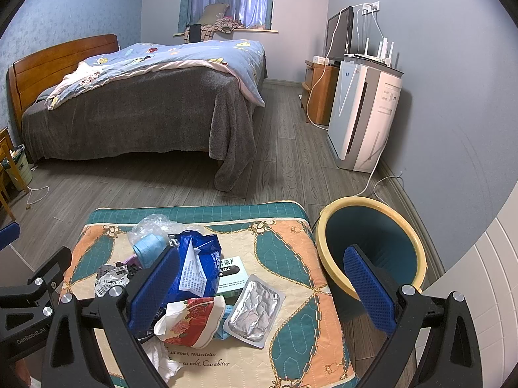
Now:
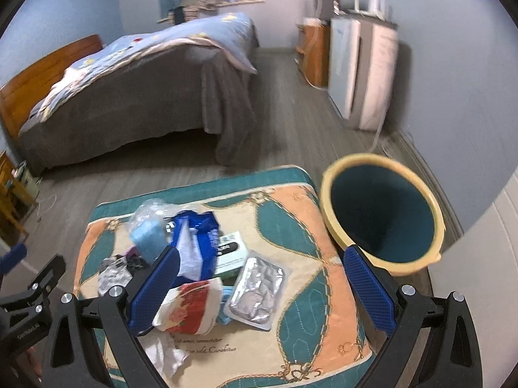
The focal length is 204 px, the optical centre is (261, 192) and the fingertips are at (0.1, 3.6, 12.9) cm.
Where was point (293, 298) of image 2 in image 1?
[286, 321]
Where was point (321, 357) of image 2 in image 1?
[310, 374]
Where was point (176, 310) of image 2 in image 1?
[180, 322]
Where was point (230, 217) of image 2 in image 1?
[232, 242]
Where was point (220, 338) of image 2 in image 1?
[214, 352]
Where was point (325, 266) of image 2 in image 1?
[317, 295]
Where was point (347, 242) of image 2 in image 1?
[338, 274]
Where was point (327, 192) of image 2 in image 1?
[322, 228]
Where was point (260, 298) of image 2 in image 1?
[257, 318]
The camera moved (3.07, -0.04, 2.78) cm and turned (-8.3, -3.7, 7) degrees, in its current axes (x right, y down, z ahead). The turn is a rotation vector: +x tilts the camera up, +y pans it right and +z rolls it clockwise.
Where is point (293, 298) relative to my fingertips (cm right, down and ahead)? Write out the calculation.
In image 1: (286, 321)
Lens distortion: too large to triangulate
Estimated depth ≈ 24.7 cm
Right of the camera ≈ 4.2 cm
Down from the camera ≈ 14.4 cm
Offset = (right, down, depth) - fingertips = (4.2, 14.4, 24.7) - (0.1, 3.6, 12.9) = (4.1, 10.8, 11.8) cm
Would the fingertips close on that exact spot? no
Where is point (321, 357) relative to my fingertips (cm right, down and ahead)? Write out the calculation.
In image 1: (310, 374)
Lens distortion: too large to triangulate
Estimated depth ≈ 18.4 cm
Right of the camera ≈ 7.5 cm
Down from the camera ≈ 20.6 cm
Offset = (right, down, depth) - fingertips = (7.5, 20.6, 18.4) - (0.1, 3.6, 12.9) = (7.4, 17.0, 5.5) cm
Would the fingertips close on that exact spot? no
